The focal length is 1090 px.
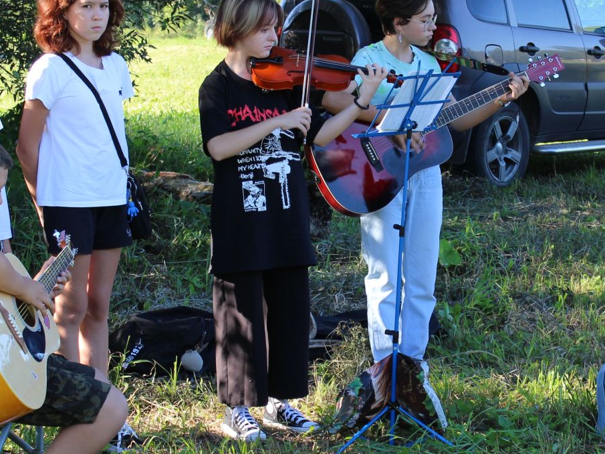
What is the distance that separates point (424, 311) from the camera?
180 inches

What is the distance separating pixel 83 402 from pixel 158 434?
106 cm

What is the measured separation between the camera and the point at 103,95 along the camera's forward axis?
4183mm

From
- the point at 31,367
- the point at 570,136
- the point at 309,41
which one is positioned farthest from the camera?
the point at 570,136

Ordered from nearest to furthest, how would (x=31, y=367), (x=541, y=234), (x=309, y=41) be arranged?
(x=31, y=367) → (x=309, y=41) → (x=541, y=234)

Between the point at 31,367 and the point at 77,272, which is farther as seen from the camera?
the point at 77,272

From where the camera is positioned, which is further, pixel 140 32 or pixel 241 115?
pixel 140 32

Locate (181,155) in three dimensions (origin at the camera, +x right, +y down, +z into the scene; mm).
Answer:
(-957, -567, 8733)

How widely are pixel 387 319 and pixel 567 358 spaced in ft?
3.82

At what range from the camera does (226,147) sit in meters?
4.13

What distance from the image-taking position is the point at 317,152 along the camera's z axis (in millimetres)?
4338

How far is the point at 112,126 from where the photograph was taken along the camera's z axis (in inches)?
165

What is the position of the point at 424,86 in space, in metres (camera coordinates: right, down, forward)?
(0.49, -0.56, 4.32)

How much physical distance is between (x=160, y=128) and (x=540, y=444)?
719 cm

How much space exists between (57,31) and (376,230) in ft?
4.82

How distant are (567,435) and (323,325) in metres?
1.61

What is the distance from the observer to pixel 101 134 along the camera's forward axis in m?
4.16

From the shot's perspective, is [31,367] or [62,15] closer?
[31,367]

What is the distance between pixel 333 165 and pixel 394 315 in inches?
26.6

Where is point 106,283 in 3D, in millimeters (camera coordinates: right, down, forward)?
(-774, 227, 4367)

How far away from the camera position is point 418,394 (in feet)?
14.1

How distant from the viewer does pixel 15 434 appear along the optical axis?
3951 millimetres

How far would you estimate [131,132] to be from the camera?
350 inches
